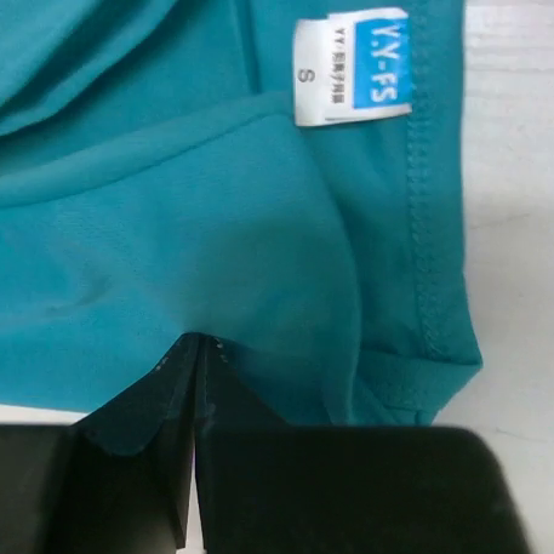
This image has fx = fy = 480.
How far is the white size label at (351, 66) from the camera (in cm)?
11.6
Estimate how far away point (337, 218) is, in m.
0.12
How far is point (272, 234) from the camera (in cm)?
13.1
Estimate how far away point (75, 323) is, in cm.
15.9
